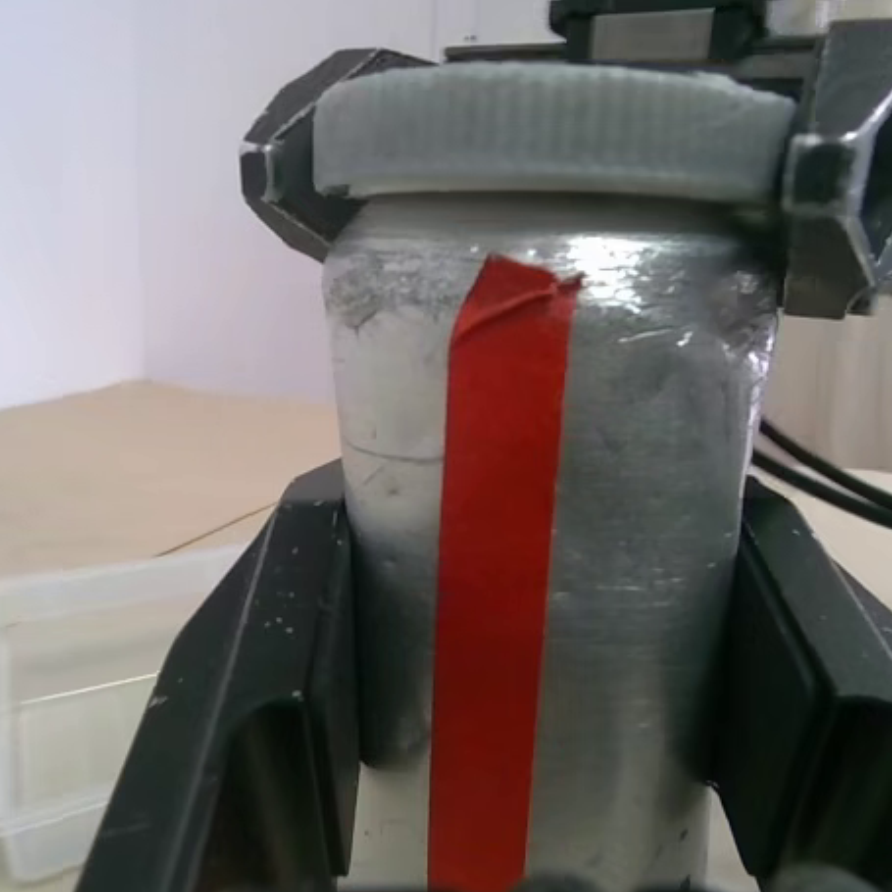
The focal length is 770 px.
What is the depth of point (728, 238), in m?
0.064
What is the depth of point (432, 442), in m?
0.065
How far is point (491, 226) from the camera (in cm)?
6.3
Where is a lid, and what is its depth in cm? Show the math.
Pixel: (467, 126)
Endpoints: (316, 128), (789, 134)
Apparent size = sqrt((789 - 316)^2 + (134 - 128)^2) = 473 px
Physical size: about 3.9 cm
Depth = focal length * physical size / apparent size = 770 * 3.9 / 473 = 6.3 cm
